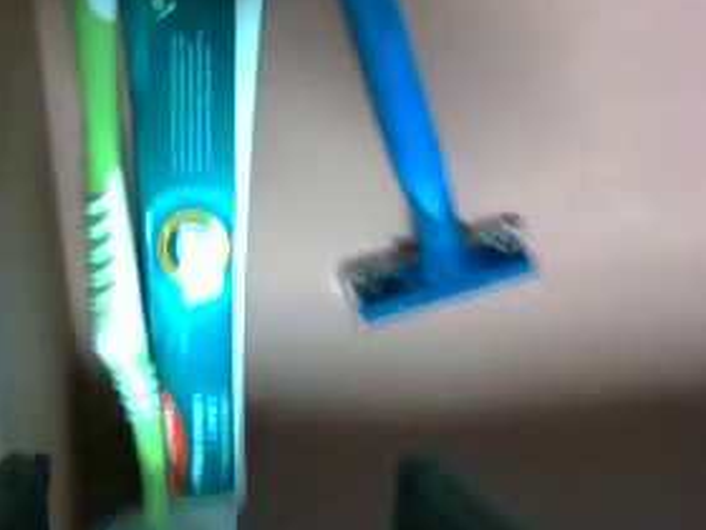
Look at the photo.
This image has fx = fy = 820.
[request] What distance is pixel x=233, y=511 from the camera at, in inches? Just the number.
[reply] 7
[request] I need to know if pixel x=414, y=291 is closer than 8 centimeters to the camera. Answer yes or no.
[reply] no
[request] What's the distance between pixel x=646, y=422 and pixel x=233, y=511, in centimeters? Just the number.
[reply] 11
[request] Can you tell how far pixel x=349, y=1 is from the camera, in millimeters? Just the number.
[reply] 180
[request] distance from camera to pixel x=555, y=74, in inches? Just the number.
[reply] 8
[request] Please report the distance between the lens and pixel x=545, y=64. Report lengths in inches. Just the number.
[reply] 8
